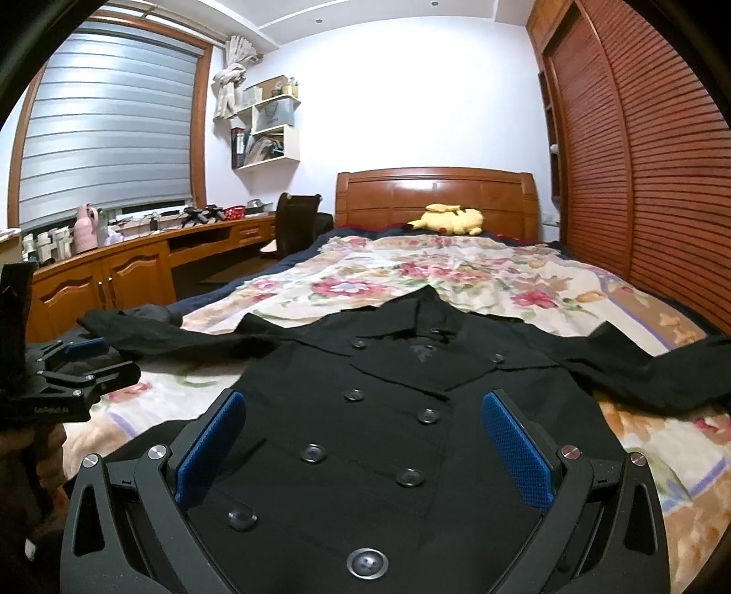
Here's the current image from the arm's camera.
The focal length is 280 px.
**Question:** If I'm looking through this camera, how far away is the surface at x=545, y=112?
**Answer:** ~137.4cm.

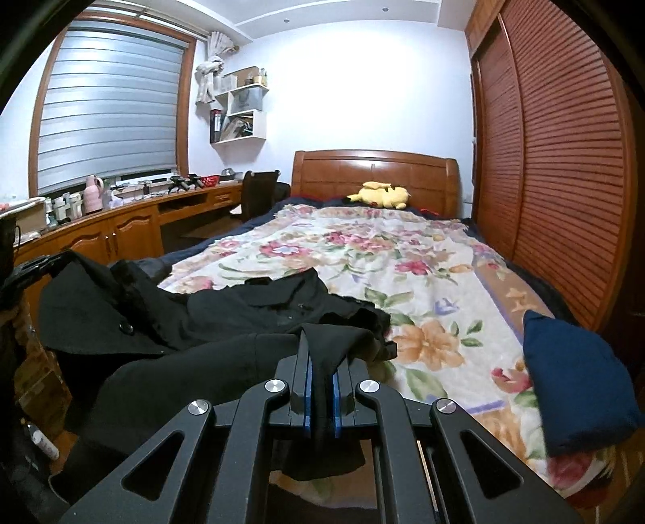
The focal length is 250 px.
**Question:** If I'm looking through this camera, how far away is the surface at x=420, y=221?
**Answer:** ~151.2cm.

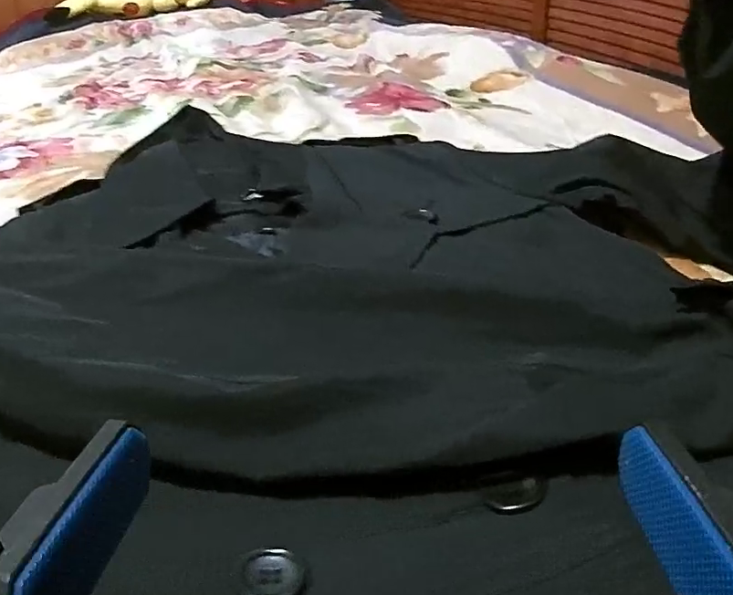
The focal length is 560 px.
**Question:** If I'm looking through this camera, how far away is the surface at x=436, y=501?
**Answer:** ~20.2cm.

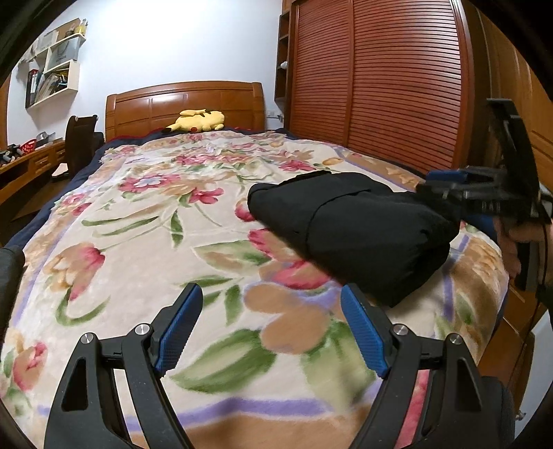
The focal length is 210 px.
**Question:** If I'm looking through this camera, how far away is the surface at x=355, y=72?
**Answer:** ~87.4cm.

